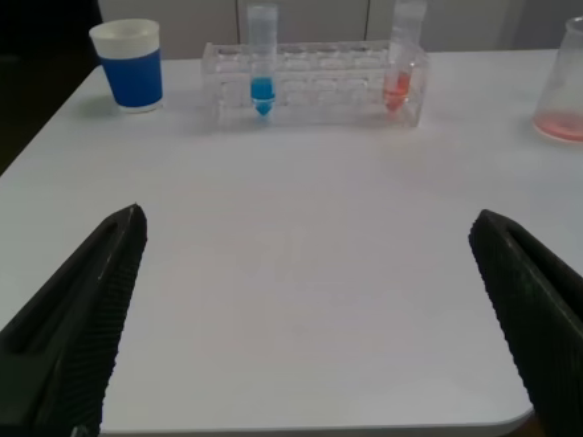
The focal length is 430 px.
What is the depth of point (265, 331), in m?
0.28
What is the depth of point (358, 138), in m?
0.46
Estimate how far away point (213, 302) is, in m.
0.29
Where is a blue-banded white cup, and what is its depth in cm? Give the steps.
Position in the image: (126, 44)
Edges: (103, 67), (159, 63)
Size in pixels = sqrt((159 - 103)**2 + (67 - 63)**2) = 56 px
Actual size ~ 6.3 cm
Distance = focal length * actual size / size in pixels = 430 * 6.3 / 56 = 48.4 cm
